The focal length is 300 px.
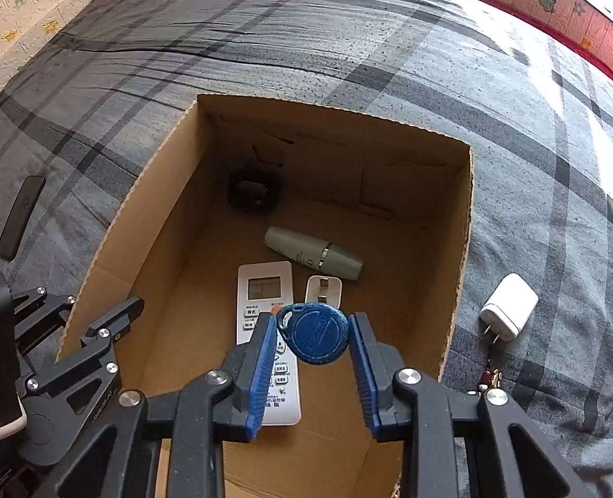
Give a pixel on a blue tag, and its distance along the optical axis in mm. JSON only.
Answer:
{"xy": [316, 334], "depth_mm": 120}

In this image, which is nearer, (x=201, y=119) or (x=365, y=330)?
(x=365, y=330)

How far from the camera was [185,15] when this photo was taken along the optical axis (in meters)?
0.52

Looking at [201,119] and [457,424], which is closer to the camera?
[457,424]

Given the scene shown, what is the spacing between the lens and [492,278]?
0.25 meters

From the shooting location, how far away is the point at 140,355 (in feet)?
0.74

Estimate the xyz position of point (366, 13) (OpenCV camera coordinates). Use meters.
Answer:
(0.118, -0.474, 0.449)

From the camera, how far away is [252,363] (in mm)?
89

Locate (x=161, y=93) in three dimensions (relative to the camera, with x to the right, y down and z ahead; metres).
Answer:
(-0.235, -0.249, 0.391)

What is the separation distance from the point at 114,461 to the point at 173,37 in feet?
2.33

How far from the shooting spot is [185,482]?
0.04m

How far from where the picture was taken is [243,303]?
23.6cm

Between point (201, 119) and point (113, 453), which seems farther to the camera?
point (201, 119)

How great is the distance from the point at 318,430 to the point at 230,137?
257 millimetres

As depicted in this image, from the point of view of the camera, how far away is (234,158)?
0.876 feet

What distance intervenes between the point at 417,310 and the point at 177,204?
0.693 ft

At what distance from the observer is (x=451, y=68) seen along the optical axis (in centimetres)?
37.2

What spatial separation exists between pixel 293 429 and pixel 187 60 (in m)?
0.57
